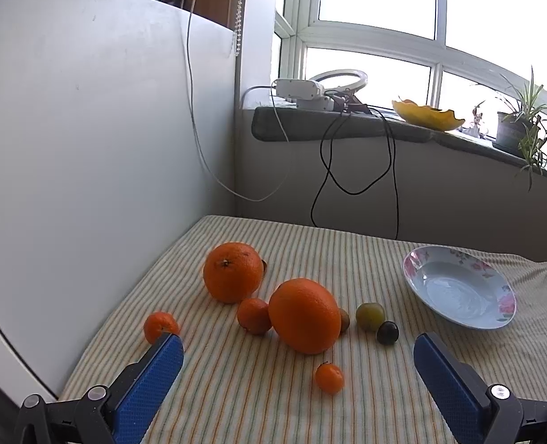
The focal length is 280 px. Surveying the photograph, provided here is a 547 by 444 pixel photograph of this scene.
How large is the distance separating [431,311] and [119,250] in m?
0.406

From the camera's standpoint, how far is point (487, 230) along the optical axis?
583 mm

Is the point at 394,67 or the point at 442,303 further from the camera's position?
the point at 394,67

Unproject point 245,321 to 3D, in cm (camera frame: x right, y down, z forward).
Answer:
(-2.9, 9.8, 25.8)

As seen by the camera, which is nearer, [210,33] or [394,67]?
[210,33]

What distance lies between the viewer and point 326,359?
0.235m

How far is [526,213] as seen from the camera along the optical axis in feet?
1.729

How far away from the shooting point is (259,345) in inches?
9.86

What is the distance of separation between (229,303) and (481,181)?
0.651 metres

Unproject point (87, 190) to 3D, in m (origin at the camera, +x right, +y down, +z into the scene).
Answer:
(-0.205, -0.041, 0.249)

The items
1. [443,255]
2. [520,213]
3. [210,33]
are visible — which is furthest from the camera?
[520,213]

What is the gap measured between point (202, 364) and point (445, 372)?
221 millimetres

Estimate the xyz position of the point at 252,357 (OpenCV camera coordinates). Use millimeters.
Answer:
(-22, 128, 237)

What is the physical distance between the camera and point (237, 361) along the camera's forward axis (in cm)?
23.2

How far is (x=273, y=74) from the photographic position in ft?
3.686

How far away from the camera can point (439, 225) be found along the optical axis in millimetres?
617

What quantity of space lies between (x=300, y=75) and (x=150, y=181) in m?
1.110

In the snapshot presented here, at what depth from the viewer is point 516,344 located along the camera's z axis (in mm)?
214

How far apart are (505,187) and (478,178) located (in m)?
0.096

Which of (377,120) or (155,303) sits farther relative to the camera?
(377,120)

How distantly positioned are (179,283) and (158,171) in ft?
0.547

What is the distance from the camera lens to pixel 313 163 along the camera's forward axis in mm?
628

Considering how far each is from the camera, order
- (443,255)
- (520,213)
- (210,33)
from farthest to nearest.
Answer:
(520,213) > (210,33) > (443,255)
